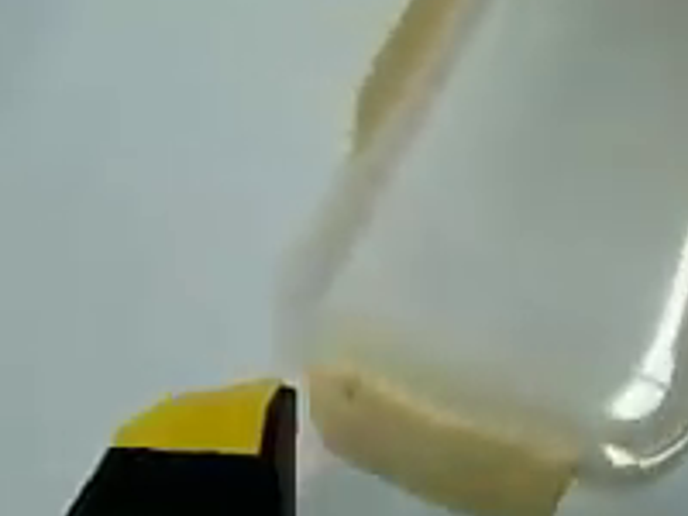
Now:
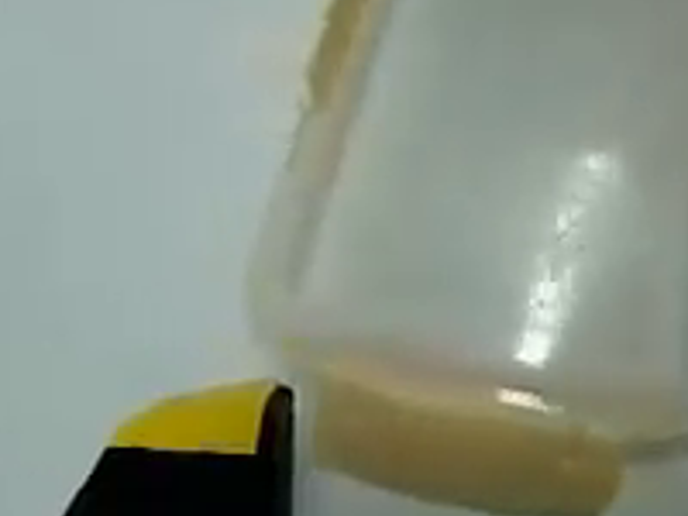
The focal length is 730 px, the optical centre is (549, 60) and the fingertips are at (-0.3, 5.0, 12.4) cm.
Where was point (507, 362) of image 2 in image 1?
[504, 378]
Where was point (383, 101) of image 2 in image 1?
[429, 144]
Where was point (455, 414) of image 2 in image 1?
[448, 423]
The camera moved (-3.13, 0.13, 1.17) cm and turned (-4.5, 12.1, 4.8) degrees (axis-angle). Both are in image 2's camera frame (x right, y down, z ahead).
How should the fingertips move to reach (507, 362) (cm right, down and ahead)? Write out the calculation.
Match in image 1: (504, 378)
Lens distortion: significant, but it mostly cancels in the depth
With the camera's turn undone = (504, 378) rotated by (4.5, -12.1, -4.8) degrees = (374, 330)
Shift in x = 374 - 507 = -133 px
Pixels from centre = 374 - 549 = -175 px
Depth = (focal length * move right - pixels from centre * move ahead) / shift = (730 * (-3.13) - (-175) * 1.17) / (-133) = (-2284.9 - (-204.75)) / (-133) = -2080.15 / (-133) = 15.6 cm
Right of the camera: about -1.0 cm
Down from the camera: about 6.9 cm
Offset = (right, down, depth) - fingertips = (-1.0, 6.9, 15.6) - (-0.3, 5.0, 12.4) = (-0.7, 1.9, 3.2) cm
If I closed now, would that point be between the fingertips? no
